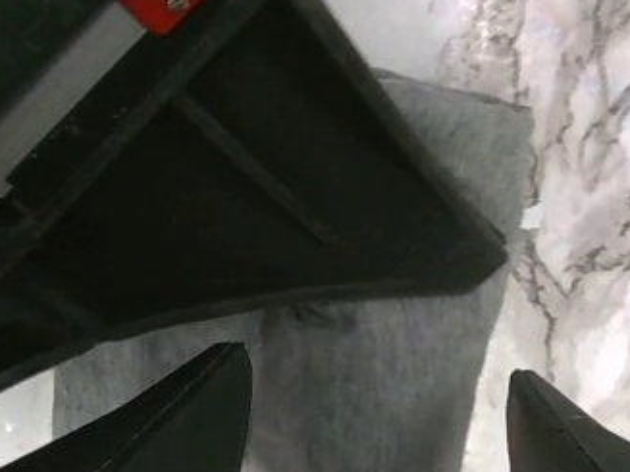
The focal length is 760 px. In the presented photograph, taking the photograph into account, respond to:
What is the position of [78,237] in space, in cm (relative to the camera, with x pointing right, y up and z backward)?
(-3.6, -0.1, -12.2)

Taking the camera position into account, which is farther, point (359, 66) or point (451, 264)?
point (451, 264)

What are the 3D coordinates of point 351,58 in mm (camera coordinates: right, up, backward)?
(6, 27, -117)

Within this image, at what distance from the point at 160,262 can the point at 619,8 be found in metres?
0.123

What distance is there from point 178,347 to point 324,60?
83 mm

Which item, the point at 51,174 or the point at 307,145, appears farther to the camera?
the point at 307,145

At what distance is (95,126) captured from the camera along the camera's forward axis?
0.341ft

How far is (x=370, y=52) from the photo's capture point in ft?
0.572

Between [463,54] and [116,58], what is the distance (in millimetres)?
97

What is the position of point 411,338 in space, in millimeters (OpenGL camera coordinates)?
(20, -21, -153)

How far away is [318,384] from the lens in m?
0.156

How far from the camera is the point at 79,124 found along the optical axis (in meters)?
0.103

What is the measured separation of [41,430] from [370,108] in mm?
113

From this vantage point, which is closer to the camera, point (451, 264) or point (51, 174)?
point (51, 174)

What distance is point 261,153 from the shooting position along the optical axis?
12.5 cm

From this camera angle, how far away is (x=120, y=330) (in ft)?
0.411

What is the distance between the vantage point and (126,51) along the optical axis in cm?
10.2

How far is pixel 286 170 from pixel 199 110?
0.067 feet

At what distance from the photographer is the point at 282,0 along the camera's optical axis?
0.355ft

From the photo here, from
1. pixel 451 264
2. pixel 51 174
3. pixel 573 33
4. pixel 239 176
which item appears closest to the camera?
pixel 51 174

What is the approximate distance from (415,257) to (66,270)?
64 millimetres

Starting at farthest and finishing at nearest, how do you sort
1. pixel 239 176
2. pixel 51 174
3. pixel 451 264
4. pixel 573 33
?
pixel 573 33, pixel 451 264, pixel 239 176, pixel 51 174

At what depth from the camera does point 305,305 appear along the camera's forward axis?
6.19 inches
